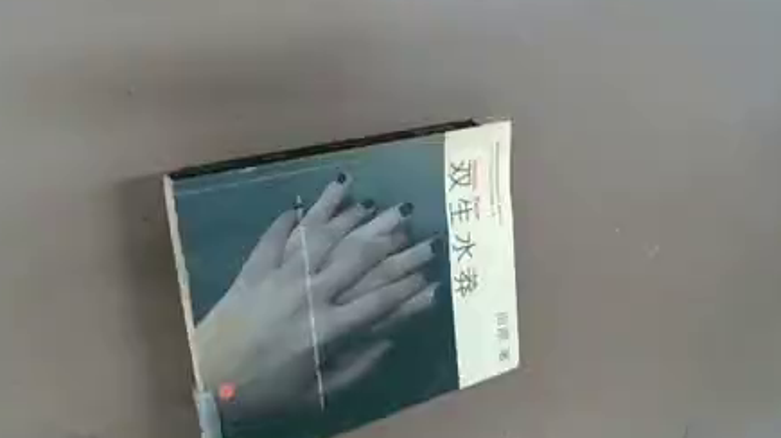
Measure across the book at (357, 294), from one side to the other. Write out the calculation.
Physical span ≈ 16.4 cm
Edge pixels: (332, 144), (378, 417)
Apparent span = √((378 - 332)² + (417 - 144)²) = 277 px
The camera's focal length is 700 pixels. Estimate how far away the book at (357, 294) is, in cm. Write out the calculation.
Distance from the camera = focal length · physical span / apparent span = 700 · 16.4 / 277 = 41.4 cm
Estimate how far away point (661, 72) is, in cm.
48.3
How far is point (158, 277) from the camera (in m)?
0.369
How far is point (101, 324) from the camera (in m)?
0.361
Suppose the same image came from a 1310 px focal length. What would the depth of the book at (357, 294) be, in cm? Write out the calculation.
Distance from the camera = focal length · physical span / apparent span = 1310 · 16.4 / 277 = 77.6 cm
